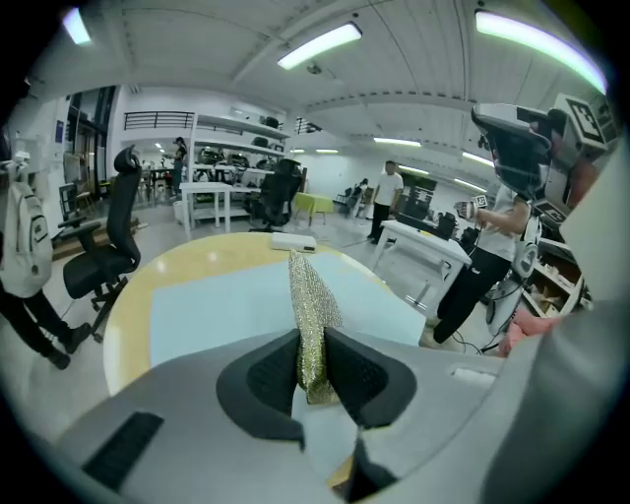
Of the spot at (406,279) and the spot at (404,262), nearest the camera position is the spot at (404,262).
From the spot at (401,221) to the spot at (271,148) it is 3.04 meters.
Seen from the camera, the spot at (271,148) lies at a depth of 2.73 meters.
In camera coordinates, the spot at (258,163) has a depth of 2.81 meters.
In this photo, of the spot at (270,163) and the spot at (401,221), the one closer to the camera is the spot at (401,221).
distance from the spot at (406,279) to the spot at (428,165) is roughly 5.30 meters
